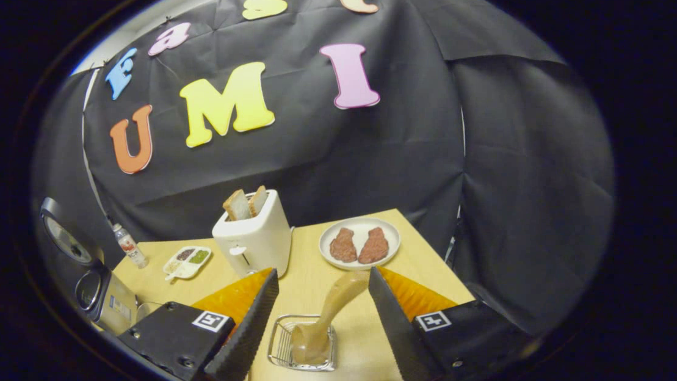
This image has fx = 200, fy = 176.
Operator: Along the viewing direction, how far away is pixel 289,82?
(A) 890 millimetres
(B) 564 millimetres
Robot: B
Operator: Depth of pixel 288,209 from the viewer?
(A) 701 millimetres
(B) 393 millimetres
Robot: A
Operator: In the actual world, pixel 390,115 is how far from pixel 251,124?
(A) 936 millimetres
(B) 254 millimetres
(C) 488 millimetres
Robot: C
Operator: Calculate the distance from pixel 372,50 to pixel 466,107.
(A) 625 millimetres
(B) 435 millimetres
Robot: B
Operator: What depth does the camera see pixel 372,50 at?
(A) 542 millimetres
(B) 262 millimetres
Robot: A
